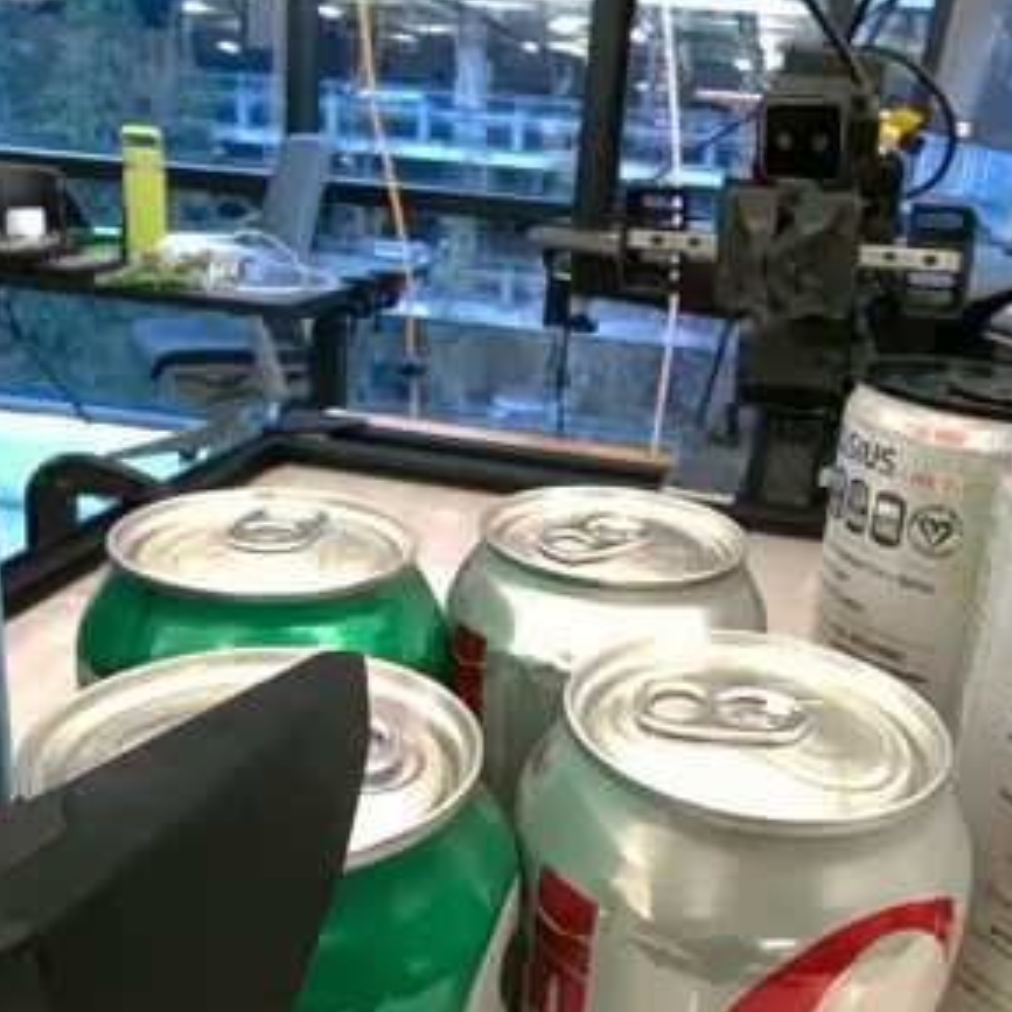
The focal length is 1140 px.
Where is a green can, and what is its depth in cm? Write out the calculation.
Pixel: (267, 569)
Opposite edges: (101, 587), (423, 581)
Span in pixels = sqrt((423 - 101)^2 + (587 - 581)^2) = 322 px
Real span ≈ 5.5 cm
Depth = focal length * real span / span in pixels = 1140 * 5.5 / 322 = 19.5 cm
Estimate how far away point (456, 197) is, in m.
3.42
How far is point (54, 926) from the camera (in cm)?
6.0
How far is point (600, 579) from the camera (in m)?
0.21
